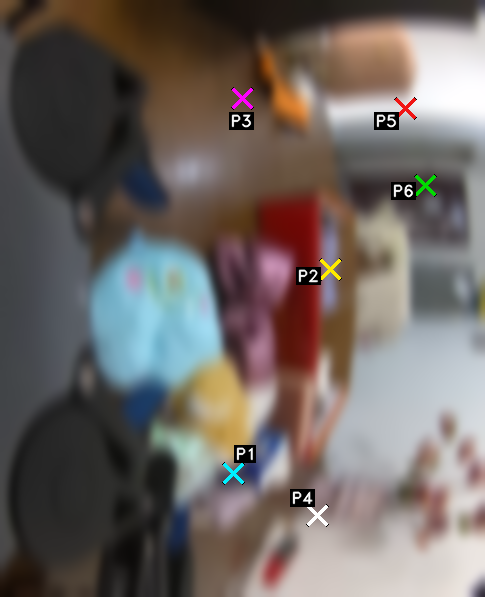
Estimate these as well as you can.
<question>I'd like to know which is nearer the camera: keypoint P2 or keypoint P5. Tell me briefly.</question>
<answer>Keypoint P2 is closer.</answer>
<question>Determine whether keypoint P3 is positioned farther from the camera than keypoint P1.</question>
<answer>yes</answer>
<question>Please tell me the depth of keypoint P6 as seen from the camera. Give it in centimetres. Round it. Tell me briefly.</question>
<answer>Approximately 348 centimeters.</answer>
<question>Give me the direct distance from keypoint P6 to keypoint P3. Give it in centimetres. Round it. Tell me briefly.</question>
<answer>About 472 centimeters.</answer>
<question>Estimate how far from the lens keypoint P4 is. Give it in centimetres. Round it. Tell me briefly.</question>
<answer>Roughly 61 centimeters.</answer>
